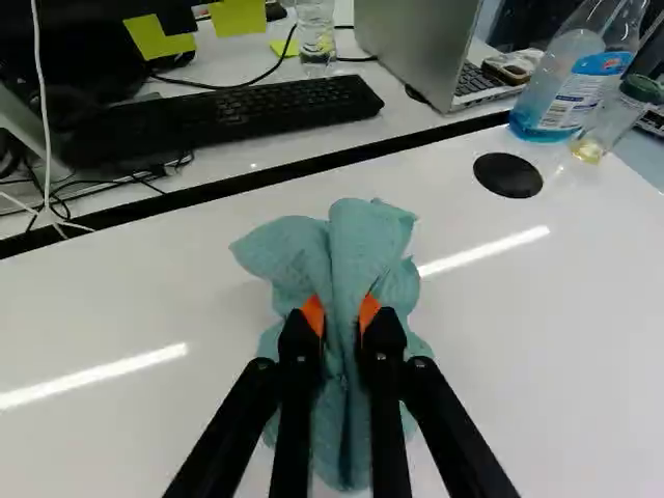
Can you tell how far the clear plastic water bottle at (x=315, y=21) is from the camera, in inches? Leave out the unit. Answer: 15.3
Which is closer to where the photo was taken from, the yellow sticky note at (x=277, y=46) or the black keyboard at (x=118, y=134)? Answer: black keyboard
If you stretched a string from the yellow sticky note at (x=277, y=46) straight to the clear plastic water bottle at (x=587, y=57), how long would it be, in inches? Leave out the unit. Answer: 21.1
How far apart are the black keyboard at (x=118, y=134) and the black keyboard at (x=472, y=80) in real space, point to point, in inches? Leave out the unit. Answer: 21.9
